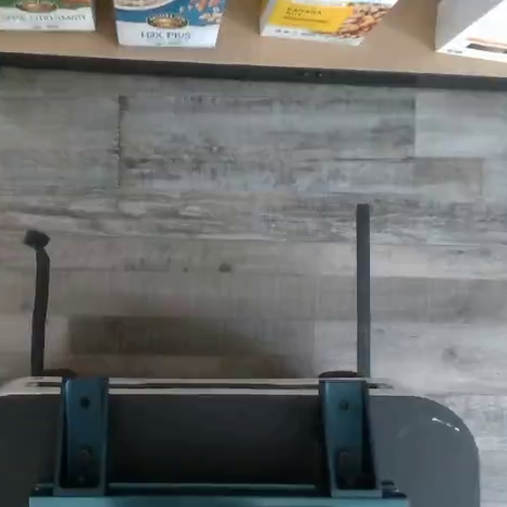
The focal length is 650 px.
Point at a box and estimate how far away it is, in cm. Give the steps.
Position in the image: (147, 22)
Edges: (116, 23), (220, 23)
Apparent span = 220 - 116 = 104 px
Physical span ≈ 12.3 cm
Distance = focal length · physical span / apparent span = 650 · 12.3 / 104 = 76.9 cm
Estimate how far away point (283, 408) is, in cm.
61.9
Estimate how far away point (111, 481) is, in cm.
62.1
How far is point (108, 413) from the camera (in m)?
0.616
